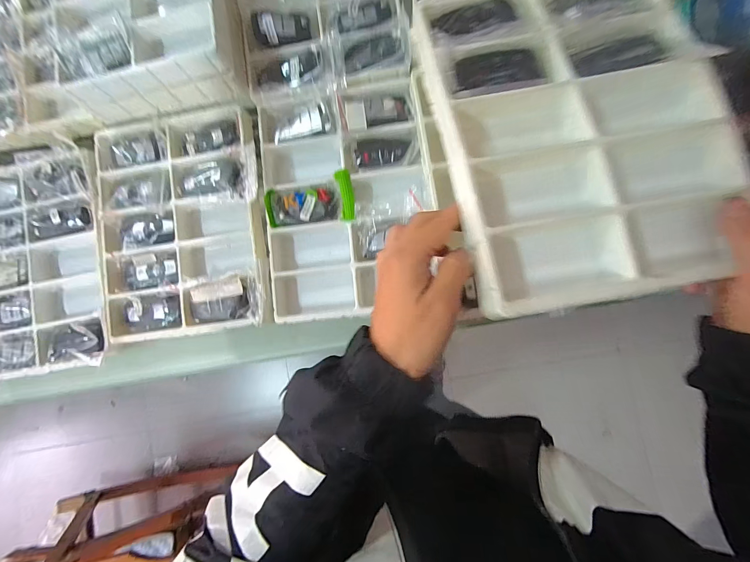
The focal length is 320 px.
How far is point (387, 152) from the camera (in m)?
0.33
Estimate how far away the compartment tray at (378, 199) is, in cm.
33.8
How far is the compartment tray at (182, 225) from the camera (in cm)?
35.9
